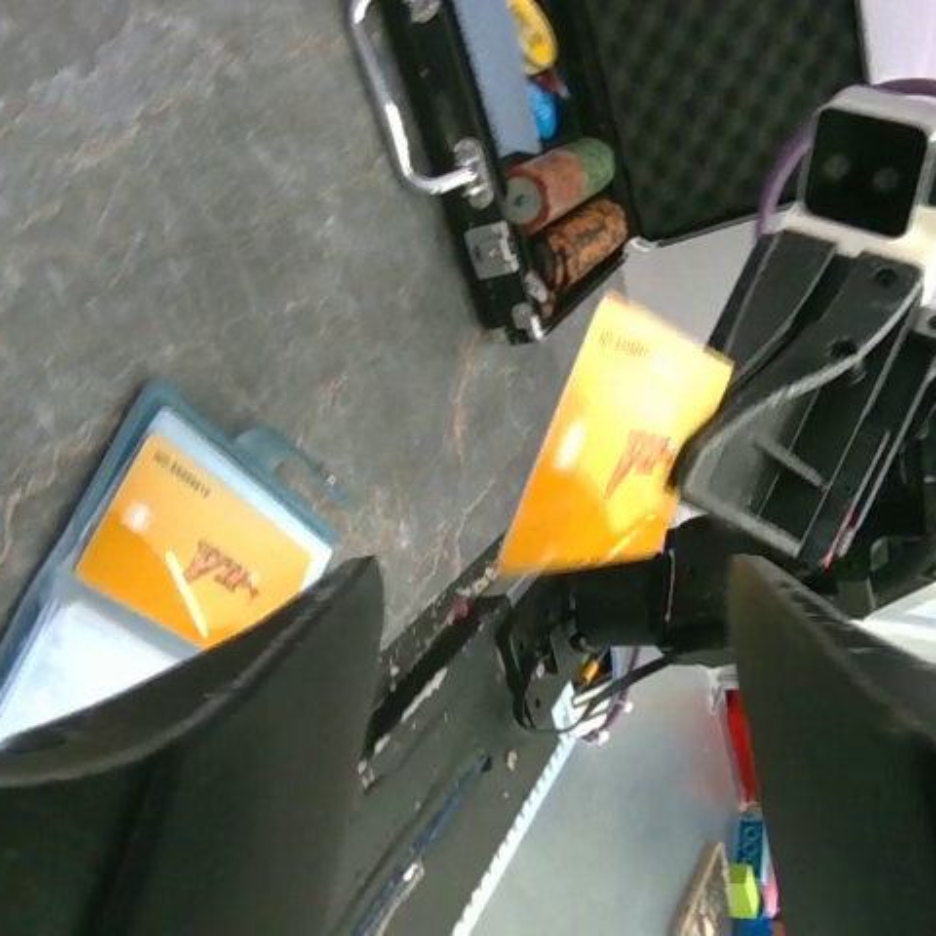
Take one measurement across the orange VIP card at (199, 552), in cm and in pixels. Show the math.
Actual size ≈ 5.2 cm
Edge pixels: (158, 623), (235, 494)
Size in the image = √((235 - 158)² + (623 - 494)²) = 150 px
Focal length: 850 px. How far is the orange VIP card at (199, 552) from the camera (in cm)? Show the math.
Depth = focal length × actual size / size in the image = 850 × 5.2 / 150 = 29.5 cm
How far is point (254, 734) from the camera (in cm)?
8.6
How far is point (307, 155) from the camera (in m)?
0.378
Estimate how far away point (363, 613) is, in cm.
13.3
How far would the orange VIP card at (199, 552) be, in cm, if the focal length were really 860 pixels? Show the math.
Depth = focal length × actual size / size in the image = 860 × 5.2 / 150 = 29.8 cm
